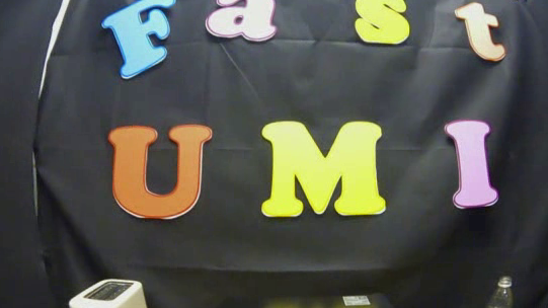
In this picture, how far from the camera is the point at (363,0)? Answer in centimetres.
93.9 centimetres
What's the distance between the point at (94,30) and the point at (170,63)? Answer in centimetres.
35.0 centimetres
Distance, the point at (349,288) to the point at (42,139)? Answer in centimetres.
99.9 centimetres
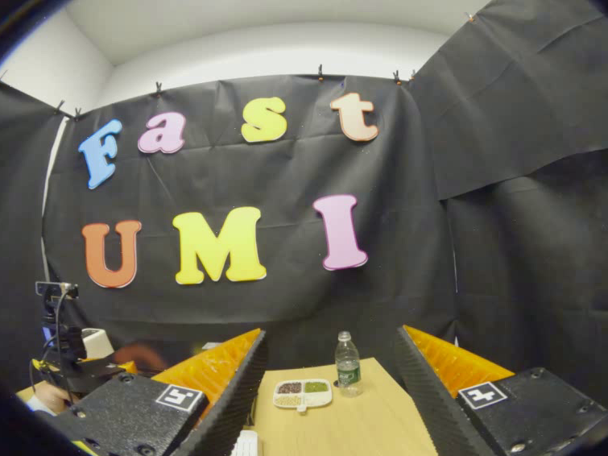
In this picture, how far from the camera is the point at (114,334)? Answer in centimetres.
72.6 centimetres
What's the distance between the point at (432,234) and the point at (241,58)? Answer in centimetres.
147.5 centimetres
Distance, the point at (206,62) to the point at (427,297)? Answer in centimetres.
177.4 centimetres
